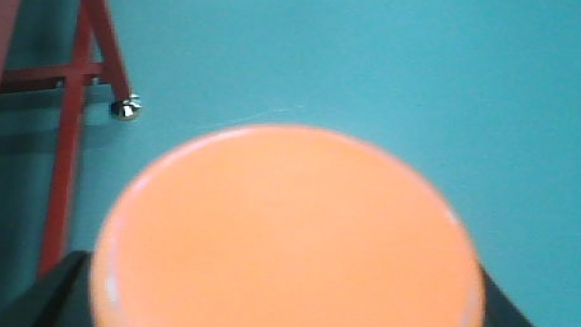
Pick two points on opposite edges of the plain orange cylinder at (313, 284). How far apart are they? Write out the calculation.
Real span ≈ 5.3 cm
Edges: (90, 284), (483, 284)
Span in the image = 483 - 90 = 393 px
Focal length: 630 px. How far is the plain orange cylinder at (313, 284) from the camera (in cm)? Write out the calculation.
Distance from the camera = focal length · real span / span in the image = 630 · 5.3 / 393 = 8.5 cm
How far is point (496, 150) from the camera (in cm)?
136.7
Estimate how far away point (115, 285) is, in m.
0.08
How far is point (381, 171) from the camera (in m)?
0.10
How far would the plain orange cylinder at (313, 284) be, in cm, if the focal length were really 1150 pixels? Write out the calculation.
Distance from the camera = focal length · real span / span in the image = 1150 · 5.3 / 393 = 15.5 cm
